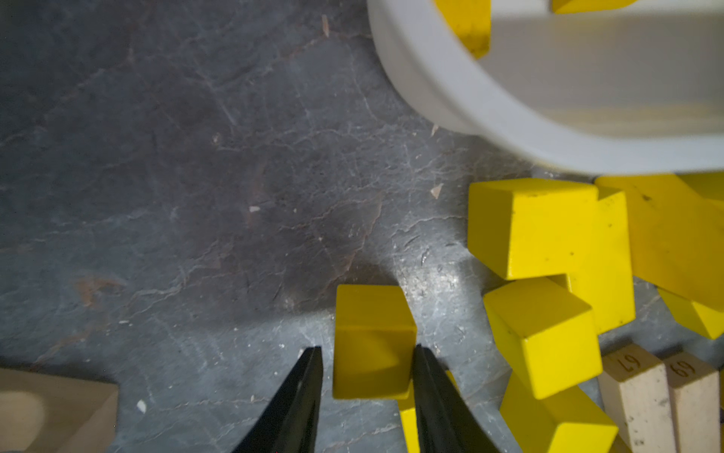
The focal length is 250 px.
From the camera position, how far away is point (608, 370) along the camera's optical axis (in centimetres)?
13.2

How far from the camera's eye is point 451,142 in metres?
0.10

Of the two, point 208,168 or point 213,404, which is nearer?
point 208,168

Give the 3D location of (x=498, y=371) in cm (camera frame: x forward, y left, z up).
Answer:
(13.3, -7.0, -7.4)

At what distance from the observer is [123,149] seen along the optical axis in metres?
0.09

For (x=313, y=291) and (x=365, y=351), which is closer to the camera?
(x=365, y=351)

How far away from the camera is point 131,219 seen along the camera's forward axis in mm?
98

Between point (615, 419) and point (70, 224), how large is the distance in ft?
0.90

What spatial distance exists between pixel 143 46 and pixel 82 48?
0.064 feet

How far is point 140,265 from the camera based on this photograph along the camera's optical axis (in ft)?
0.34

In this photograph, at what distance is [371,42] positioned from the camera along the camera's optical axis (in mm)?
93

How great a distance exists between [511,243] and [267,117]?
0.10m

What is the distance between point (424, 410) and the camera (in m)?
0.08

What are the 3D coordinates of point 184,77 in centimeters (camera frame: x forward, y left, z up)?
(9.0, 6.5, 4.8)

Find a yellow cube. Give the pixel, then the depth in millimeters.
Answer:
(371, 314), 95 millimeters

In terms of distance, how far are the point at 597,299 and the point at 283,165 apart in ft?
0.47

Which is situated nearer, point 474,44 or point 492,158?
point 474,44

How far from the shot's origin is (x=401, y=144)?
0.335 feet
